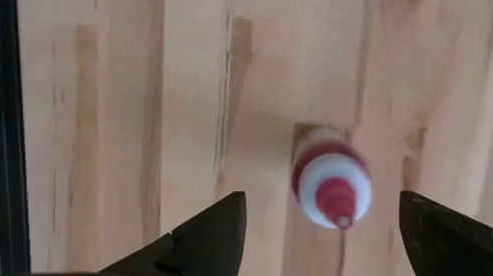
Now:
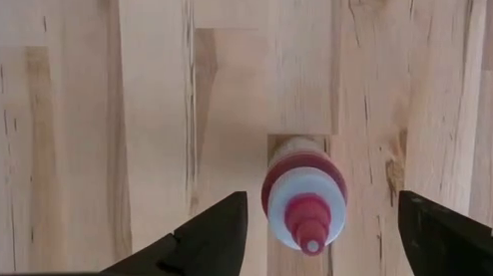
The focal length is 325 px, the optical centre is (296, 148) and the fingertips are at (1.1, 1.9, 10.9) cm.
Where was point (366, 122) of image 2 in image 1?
[388, 117]
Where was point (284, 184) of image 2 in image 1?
[316, 167]
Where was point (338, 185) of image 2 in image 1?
[364, 172]
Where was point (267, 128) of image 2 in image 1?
[295, 116]
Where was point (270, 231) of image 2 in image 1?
[300, 210]
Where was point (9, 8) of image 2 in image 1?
out of view
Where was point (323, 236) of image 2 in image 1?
[352, 214]
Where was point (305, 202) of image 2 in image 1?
[335, 184]
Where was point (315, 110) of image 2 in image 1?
[341, 103]
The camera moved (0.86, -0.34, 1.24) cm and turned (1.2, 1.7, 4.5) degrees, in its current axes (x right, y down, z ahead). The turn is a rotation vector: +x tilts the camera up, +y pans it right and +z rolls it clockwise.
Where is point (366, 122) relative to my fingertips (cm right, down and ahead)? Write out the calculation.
In image 1: (388, 117)
Lens distortion: small
With the camera's turn undone = (388, 117) rotated by (-1.2, -1.7, -4.5) degrees = (375, 117)
Parallax in x = 375 - 366 = 9 px, too small to triangulate
Depth by eye ≈ 19.9 cm
Right of the camera = (x - centre x) · depth / focal length = (366 - 296) · 19.9 / 325 = 4.3 cm
Down from the camera = (y - centre y) · depth / focal length = (122 - 148) · 19.9 / 325 = -1.6 cm
Offset = (right, down, depth) - fingertips = (4.3, -1.6, 19.9) - (1.1, 1.9, 10.9) = (3.2, -3.5, 9.0) cm
Is that point where the fingertips would close? no
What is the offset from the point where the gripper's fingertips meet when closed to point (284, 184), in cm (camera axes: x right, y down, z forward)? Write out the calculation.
In image 1: (316, 167)
Lens distortion: small
With the camera's turn undone = (316, 167) rotated by (-1.2, -1.7, -4.5) degrees = (308, 173)
Parallax in x = 308 - 284 = 24 px
Pixels from centre = 308 - 296 = 12 px
Depth = (focal length · move right - pixels from centre · move ahead) / parallax = (325 · 0.86 - 12 · 1.24) / 24 = (279.5 - 14.88) / 24 = 264.62 / 24 = 11.0 cm
Right of the camera = (x - centre x) · depth / focal length = (284 - 296) · 11.0 / 325 = -0.4 cm
Down from the camera = (y - centre y) · depth / focal length = (184 - 148) · 11.0 / 325 = 1.2 cm
Offset = (right, down, depth) - fingertips = (-0.4, 1.2, 11.0) - (1.1, 1.9, 10.9) = (-1.5, -0.7, 0.1) cm
Is that point where the fingertips would close? yes
